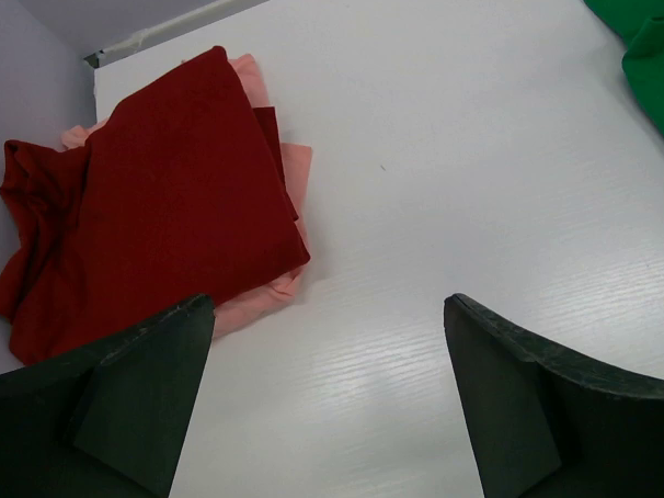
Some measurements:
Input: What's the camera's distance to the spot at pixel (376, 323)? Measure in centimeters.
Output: 33.7
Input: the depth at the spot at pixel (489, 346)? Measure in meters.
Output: 0.102
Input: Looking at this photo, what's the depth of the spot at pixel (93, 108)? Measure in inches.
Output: 20.3
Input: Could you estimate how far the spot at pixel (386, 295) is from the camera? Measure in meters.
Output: 0.342
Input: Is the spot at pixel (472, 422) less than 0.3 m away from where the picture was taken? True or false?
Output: true
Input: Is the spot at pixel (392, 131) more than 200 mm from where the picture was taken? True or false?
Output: true
